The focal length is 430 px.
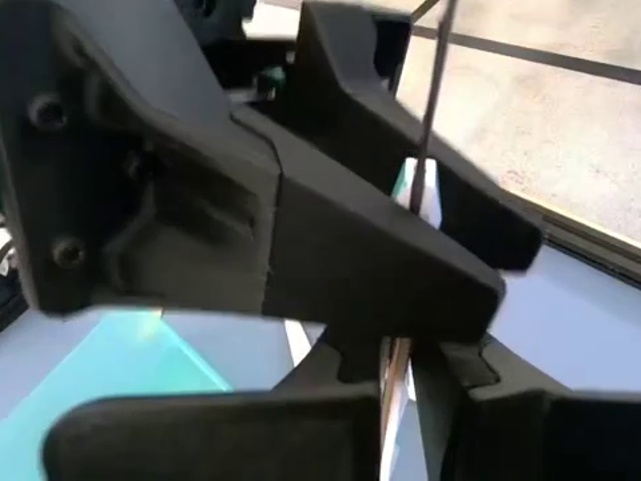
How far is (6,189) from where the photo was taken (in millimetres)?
76

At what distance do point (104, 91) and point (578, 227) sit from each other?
1.111 feet

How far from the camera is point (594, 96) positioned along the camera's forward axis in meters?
1.466

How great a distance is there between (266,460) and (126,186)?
0.066 m

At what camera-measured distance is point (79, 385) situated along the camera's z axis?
364 mm

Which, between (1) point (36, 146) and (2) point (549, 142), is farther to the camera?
(2) point (549, 142)

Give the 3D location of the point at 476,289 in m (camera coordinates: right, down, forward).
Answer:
(0.025, 0.008, 0.067)

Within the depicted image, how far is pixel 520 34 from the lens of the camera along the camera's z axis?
1800mm

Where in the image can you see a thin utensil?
(437,67)

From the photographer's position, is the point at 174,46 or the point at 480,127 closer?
the point at 174,46

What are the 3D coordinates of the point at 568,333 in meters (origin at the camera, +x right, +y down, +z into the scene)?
(0.175, 0.066, 0.294)

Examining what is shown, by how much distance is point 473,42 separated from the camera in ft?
6.174

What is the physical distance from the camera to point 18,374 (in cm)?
45.6

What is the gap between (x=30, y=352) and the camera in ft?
1.539

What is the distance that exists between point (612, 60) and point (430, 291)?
1.935 m

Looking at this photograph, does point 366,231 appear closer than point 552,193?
Yes

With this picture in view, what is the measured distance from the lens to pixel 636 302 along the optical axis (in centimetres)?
28.9
